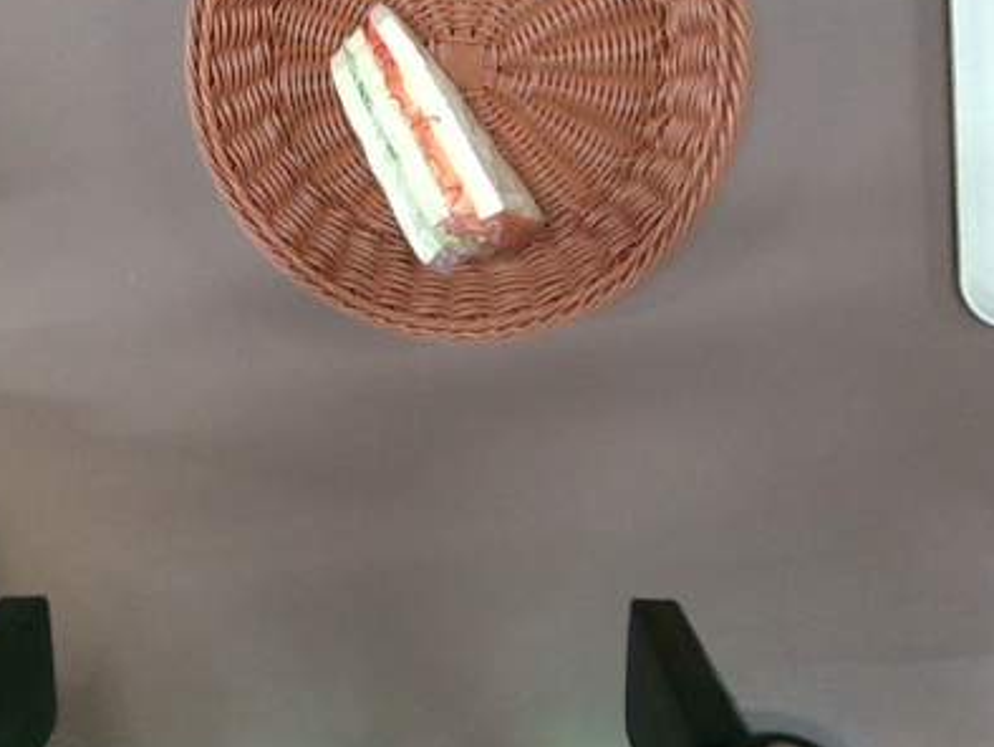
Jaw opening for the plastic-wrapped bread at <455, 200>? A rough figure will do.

roughly 0.06 metres

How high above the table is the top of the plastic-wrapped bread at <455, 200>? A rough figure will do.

roughly 0.12 metres

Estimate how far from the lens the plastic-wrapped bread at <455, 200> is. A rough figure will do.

roughly 0.46 metres

